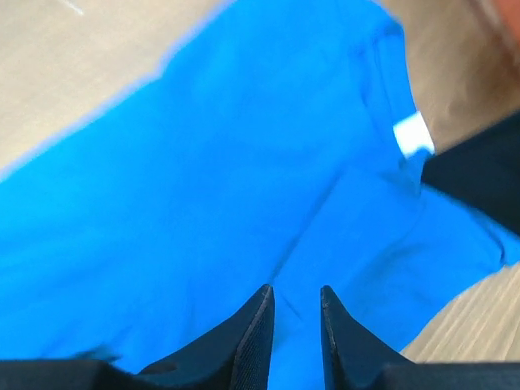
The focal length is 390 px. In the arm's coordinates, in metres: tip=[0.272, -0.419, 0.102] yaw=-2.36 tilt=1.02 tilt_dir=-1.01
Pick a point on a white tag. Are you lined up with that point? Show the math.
White tag: pixel (410, 130)
Going straight down, the gripper lands at: (256, 292)
Error right in the image ≈ 0.101 m
Error up in the image ≈ 0.106 m
Image right, in the arm's axes = (cos(yaw), sin(yaw)) = (cos(-2.36), sin(-2.36)) = (-0.710, -0.704)
Image up, in the arm's axes = (-sin(yaw), cos(yaw)) = (0.704, -0.710)
Move = error right × image right + error up × image up = 0.101 × (-0.710, -0.704) + 0.106 × (0.704, -0.710) = (0.003, -0.146) m
Goal = tip + move = (0.272, -0.419) + (0.003, -0.146) = (0.275, -0.565) m
Distance to move = √(0.003² + (-0.146)²) = 0.146 m
Lined up (within 0.02 m)? 0.146 ≥ 0.02, so no
